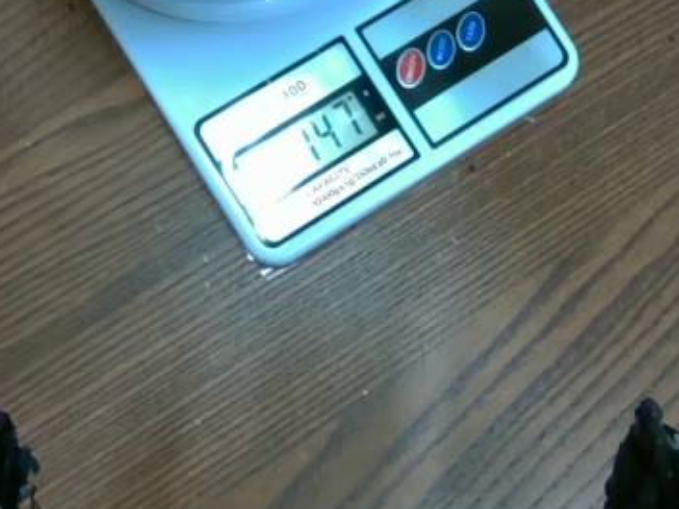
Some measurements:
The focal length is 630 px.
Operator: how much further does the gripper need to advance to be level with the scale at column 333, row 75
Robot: 16.9 cm
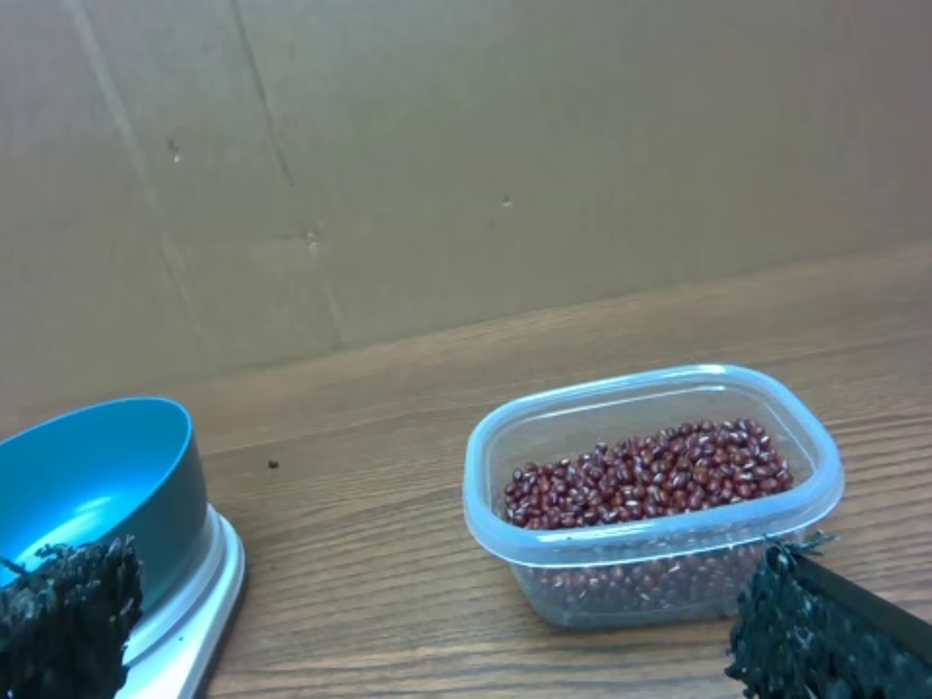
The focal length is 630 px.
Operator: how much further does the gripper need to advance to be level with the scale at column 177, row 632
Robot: 15.3 cm
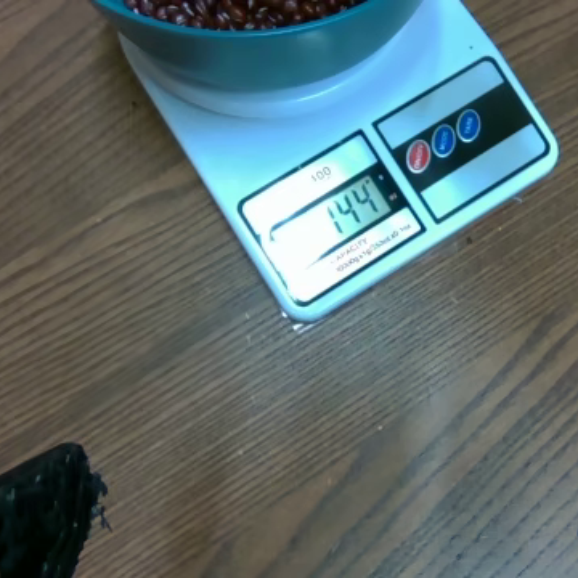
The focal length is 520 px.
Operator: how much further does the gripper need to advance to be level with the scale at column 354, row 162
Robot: 16.9 cm
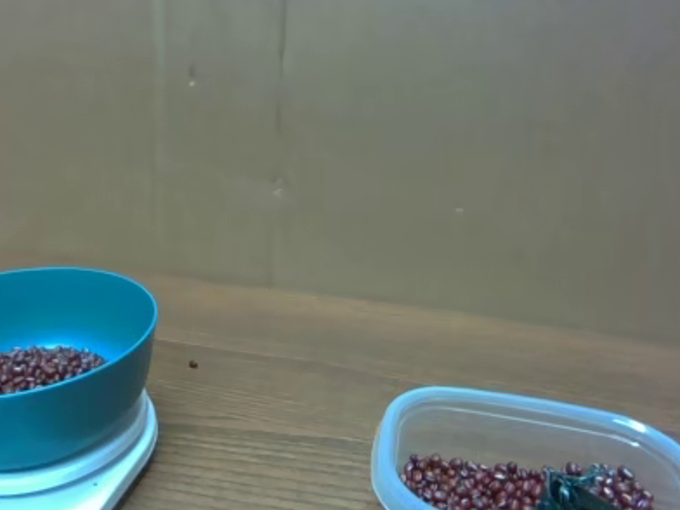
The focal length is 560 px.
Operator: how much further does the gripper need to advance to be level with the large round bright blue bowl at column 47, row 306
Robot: 30.1 cm
